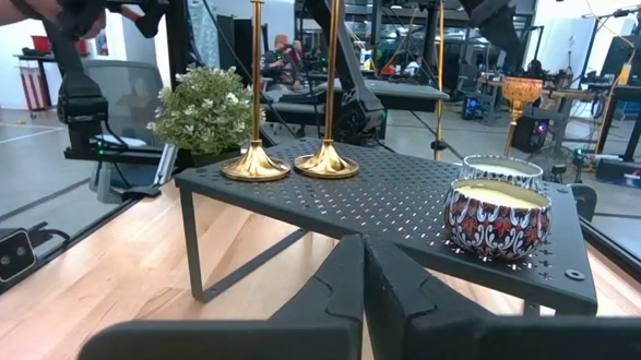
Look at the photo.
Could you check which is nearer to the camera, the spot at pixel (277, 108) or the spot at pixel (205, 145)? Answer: The spot at pixel (205, 145).
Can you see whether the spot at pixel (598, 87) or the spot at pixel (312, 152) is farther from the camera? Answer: The spot at pixel (598, 87).
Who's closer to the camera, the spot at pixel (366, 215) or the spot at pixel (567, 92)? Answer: The spot at pixel (366, 215).
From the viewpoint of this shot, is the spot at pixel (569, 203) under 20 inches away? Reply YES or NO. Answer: YES.
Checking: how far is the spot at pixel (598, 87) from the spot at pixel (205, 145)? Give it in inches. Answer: Approx. 174.0 inches.
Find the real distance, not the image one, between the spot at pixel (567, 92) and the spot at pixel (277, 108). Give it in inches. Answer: Approx. 164.0 inches.
